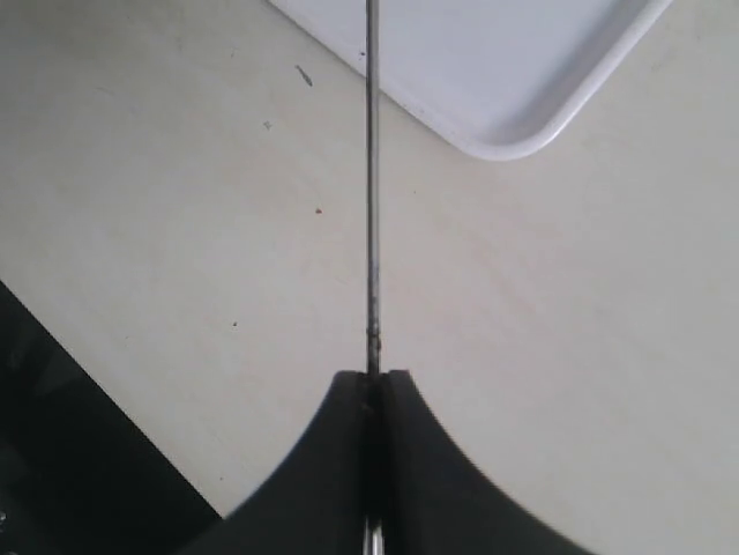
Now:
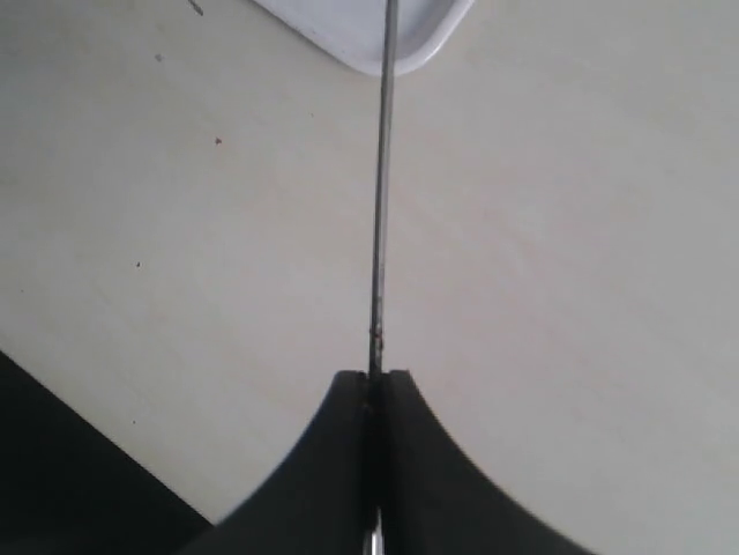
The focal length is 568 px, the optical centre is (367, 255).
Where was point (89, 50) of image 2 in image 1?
[203, 113]
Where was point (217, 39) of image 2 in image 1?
[325, 111]
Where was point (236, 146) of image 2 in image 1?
[335, 217]
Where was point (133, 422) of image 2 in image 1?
[218, 476]
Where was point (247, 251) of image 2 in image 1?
[339, 323]
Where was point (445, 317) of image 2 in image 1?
[541, 418]
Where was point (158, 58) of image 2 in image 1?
[267, 125]
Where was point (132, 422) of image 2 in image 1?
[217, 476]
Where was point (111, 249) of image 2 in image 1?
[210, 305]
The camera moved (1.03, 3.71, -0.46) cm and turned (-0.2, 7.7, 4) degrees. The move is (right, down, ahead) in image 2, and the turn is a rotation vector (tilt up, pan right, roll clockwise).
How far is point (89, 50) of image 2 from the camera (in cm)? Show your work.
Match in image 1: (203, 113)
Lens distortion: small
With the camera's turn undone = (203, 113) rotated by (0.2, -7.7, -4) degrees = (106, 119)
Disparity in y = 119 - 50 = 69 px
Pixels from centre = 119 - 255 = -136 px
Depth = (focal length * move down - pixels from centre * move ahead) / disparity = (568 * 3.71 - (-136) * (-0.46)) / 69 = (2107.28 - 62.56) / 69 = 2044.72 / 69 = 29.6 cm
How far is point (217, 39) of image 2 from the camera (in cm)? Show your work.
Match in image 1: (325, 111)
Lens distortion: small
With the camera's turn undone = (325, 111) rotated by (0.2, -7.7, -4) degrees = (237, 112)
Disparity in y = 112 - 39 = 73 px
Pixels from centre = 112 - 255 = -143 px
Depth = (focal length * move down - pixels from centre * move ahead) / disparity = (568 * 3.71 - (-143) * (-0.46)) / 73 = (2107.28 - 65.78) / 73 = 2041.5 / 73 = 28.0 cm
